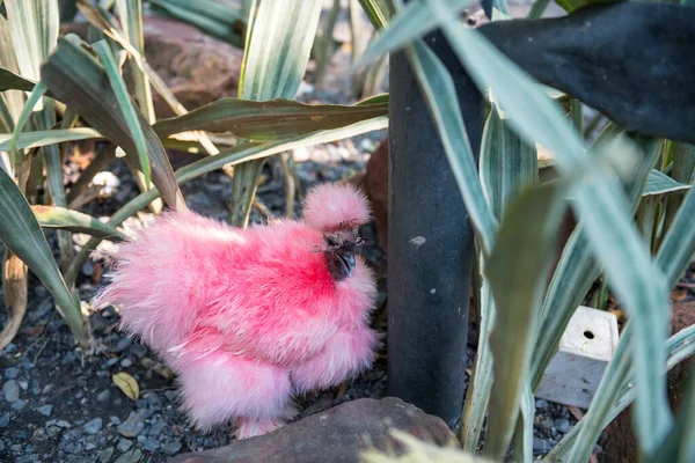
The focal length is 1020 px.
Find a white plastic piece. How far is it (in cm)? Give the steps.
Pixel: (580, 358)
Edges: (558, 402), (604, 311)
Apparent size = √((604 - 558)² + (402 - 311)²) = 102 px
Real size ≈ 11.9 cm
Distance = focal length × real size / apparent size = 1020 × 11.9 / 102 = 119.0 cm
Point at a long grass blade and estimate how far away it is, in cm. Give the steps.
Pixel: (517, 302)
Edges: (496, 460), (538, 186)
Apparent size = √((538 - 496)² + (460 - 186)²) = 277 px
Real size ≈ 19.6 cm
Distance = focal length × real size / apparent size = 1020 × 19.6 / 277 = 72.2 cm
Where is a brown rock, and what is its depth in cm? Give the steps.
Pixel: (183, 63)
Edges: (63, 26), (236, 83)
Apparent size = √((236 - 63)² + (83 - 26)²) = 182 px
Real size ≈ 28.8 cm
Distance = focal length × real size / apparent size = 1020 × 28.8 / 182 = 161.4 cm
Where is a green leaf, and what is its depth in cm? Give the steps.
Pixel: (498, 191)
Edges: (470, 450), (496, 105)
Apparent size = √((496 - 470)² + (450 - 105)²) = 346 px
Real size ≈ 33.1 cm
Distance = focal length × real size / apparent size = 1020 × 33.1 / 346 = 97.6 cm
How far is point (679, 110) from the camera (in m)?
0.87
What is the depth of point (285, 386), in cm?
113.7
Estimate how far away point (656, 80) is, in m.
0.86
